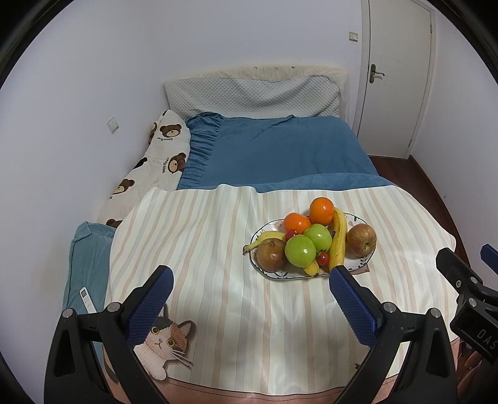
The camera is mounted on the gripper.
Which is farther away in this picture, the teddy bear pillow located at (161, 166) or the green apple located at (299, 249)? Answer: the teddy bear pillow
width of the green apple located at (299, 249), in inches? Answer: 2.3 inches
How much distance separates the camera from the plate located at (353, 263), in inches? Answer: 13.0 inches
